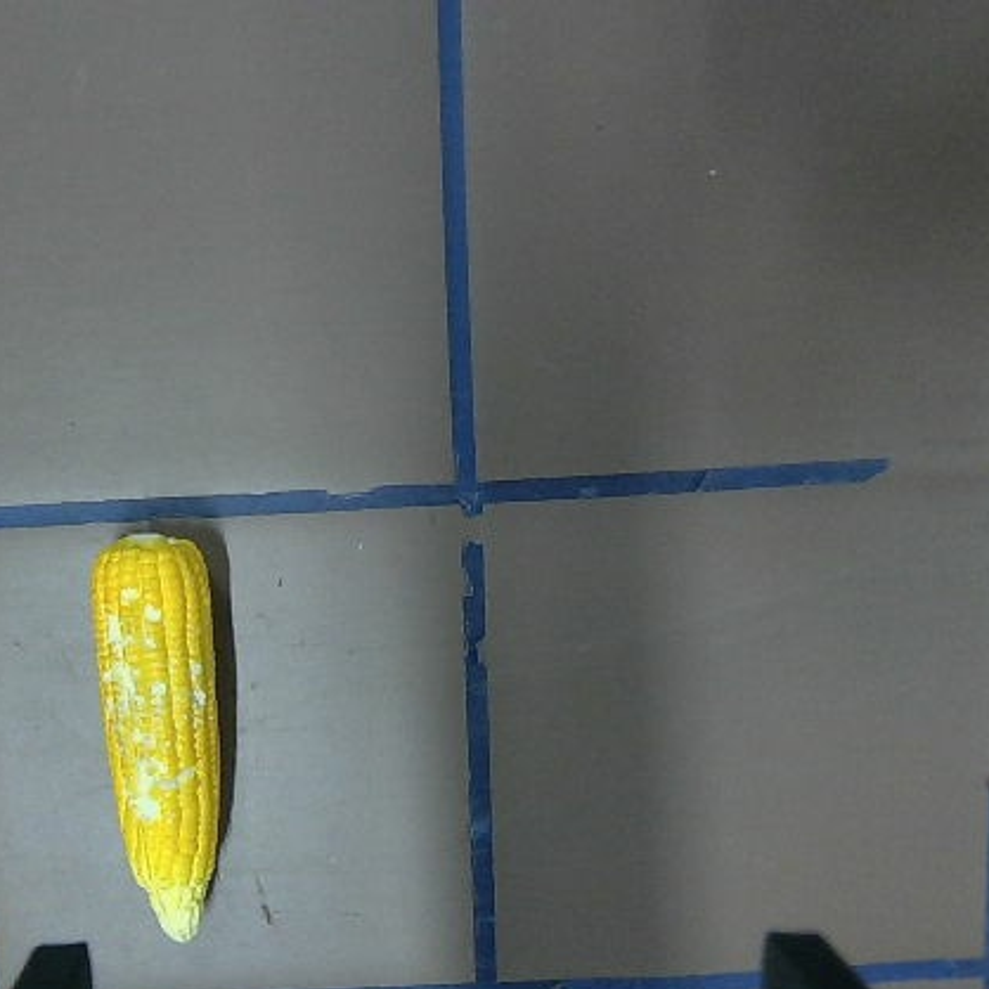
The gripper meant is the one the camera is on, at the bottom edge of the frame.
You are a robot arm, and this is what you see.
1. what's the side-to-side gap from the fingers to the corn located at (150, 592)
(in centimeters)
left: 8.8
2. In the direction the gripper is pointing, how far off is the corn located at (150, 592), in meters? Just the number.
0.284
